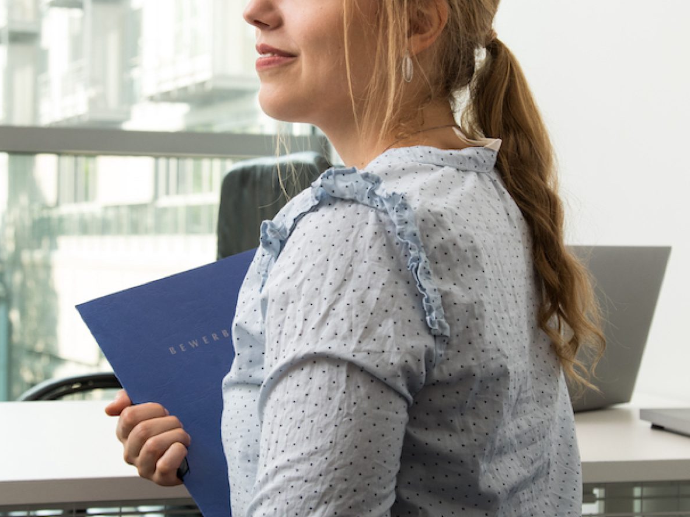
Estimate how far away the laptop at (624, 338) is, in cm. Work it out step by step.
Edges: (618, 245), (616, 405)
Real span ≈ 26.9 cm
Apparent span = sqrt((618 - 616)^2 + (405 - 245)^2) = 160 px
Focal length ≈ 1080 px
Depth = focal length * real span / apparent span = 1080 * 26.9 / 160 = 181.6 cm
